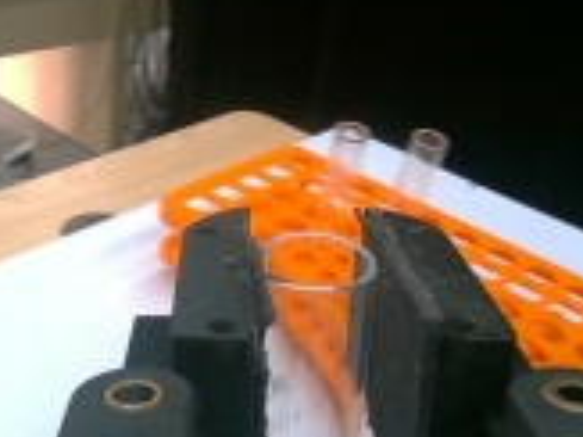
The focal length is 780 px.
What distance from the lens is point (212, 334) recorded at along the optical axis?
0.269ft

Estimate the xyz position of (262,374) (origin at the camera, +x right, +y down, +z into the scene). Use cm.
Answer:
(-0.3, 1.8, 8.8)

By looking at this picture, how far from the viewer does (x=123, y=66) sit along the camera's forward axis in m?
1.849

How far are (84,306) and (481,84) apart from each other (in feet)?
3.204

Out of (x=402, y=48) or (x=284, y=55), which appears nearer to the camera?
(x=402, y=48)

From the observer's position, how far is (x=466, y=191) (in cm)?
58.4

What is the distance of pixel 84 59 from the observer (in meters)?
1.911

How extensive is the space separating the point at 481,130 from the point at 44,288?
983 mm

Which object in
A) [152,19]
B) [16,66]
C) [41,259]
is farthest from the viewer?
[16,66]

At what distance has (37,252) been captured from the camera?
440 mm

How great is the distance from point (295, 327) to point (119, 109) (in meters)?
1.875

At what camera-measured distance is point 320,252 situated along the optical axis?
0.353 feet

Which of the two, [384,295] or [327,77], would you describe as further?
[327,77]

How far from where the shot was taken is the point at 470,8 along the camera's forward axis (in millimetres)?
1234

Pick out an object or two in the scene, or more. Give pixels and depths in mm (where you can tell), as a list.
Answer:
- clear glass test tube (312, 428)
- orange rack (545, 309): 379 mm

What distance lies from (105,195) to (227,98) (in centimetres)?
102.0

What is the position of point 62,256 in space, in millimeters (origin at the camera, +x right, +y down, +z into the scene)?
(-133, 22, 441)

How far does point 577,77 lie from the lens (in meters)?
1.147
